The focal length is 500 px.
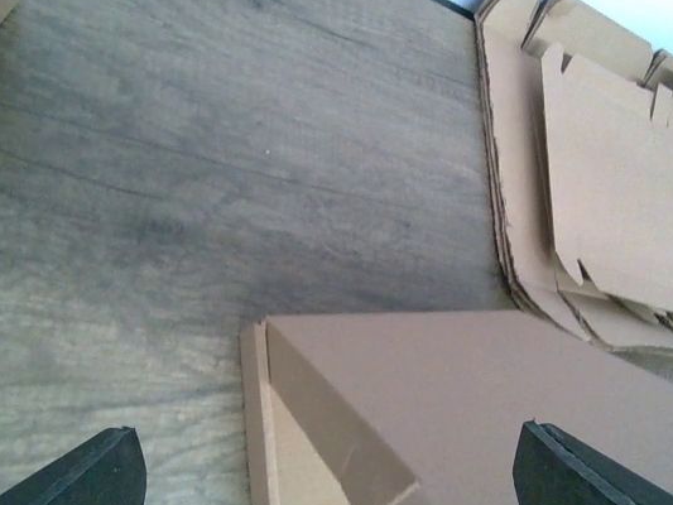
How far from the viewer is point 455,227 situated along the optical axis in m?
0.39

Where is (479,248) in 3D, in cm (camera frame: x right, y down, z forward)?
(11.3, -0.3, 39.5)

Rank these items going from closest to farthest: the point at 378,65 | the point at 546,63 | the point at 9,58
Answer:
1. the point at 9,58
2. the point at 378,65
3. the point at 546,63

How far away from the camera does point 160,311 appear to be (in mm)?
258

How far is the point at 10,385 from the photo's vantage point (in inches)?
8.46

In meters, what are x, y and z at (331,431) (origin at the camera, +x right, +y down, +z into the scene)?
(-0.002, 0.070, 0.191)

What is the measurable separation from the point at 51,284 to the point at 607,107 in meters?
0.51

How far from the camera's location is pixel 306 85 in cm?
35.8

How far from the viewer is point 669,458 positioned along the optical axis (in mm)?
178

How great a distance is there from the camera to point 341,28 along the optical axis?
0.39m

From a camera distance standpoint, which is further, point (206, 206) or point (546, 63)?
point (546, 63)

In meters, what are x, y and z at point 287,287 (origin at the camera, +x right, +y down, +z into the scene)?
(-0.030, 0.021, 0.300)

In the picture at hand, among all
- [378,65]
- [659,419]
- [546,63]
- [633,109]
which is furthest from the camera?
[633,109]

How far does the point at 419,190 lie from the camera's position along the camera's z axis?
38.2 cm

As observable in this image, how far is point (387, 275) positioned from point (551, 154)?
0.671ft

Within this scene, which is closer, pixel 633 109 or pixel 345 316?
pixel 345 316

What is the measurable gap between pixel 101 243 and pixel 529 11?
456 mm

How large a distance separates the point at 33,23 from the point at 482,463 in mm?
312

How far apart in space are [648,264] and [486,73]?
228 mm

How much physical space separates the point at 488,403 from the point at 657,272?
34.6 centimetres

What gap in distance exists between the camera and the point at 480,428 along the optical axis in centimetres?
17.9

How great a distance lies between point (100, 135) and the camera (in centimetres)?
27.2

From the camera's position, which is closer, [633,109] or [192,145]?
[192,145]
